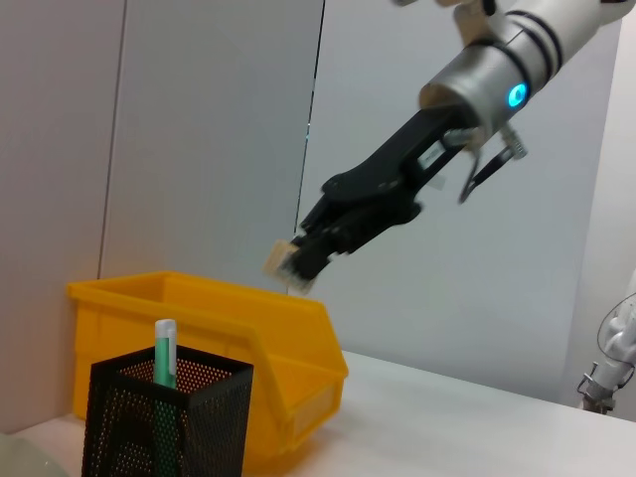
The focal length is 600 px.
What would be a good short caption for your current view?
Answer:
Robot arm above a table with a yellow bin
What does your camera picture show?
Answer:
It shows a robot arm with a gripper held over a white surface, near a yellow-orange bin and a black mesh holder.
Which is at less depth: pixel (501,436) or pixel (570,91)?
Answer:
Pixel (501,436) is in front.
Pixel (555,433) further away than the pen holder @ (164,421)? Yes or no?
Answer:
yes
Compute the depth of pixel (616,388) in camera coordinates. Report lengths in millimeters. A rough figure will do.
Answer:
Around 1813 mm.
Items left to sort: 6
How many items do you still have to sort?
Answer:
I have 6 items left to sort.
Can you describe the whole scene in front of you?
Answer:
A robot arm with a dark gripper reaches in from the upper right over a white surface, and it looks slightly blurred. On the left, a black mesh holder with a green and white pen-like item stands in front of a yellow-orange plastic bin. Pale grey panels form the background, and part of another mechanical device shows at the right edge.
